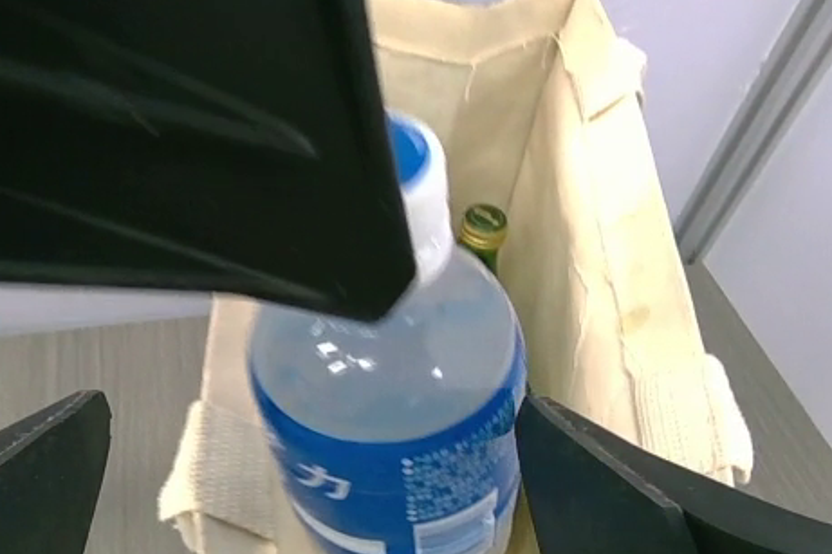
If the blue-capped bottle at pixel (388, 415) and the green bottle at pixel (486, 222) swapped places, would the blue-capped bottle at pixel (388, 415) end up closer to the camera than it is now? no
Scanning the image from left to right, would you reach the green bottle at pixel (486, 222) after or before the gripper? after
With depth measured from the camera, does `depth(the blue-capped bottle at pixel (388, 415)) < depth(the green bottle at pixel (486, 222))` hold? yes
